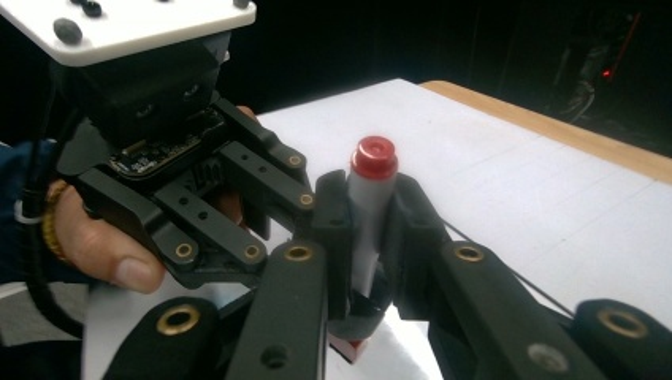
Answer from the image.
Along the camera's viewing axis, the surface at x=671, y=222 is 0.289 m out.
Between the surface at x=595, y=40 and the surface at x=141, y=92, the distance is 2.058 m.
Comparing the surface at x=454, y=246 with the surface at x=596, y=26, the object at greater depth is the surface at x=596, y=26.
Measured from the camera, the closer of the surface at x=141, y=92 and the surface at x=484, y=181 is the surface at x=141, y=92.
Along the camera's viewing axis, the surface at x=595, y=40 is 1.589 m out.
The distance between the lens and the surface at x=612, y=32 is 1.562 m.
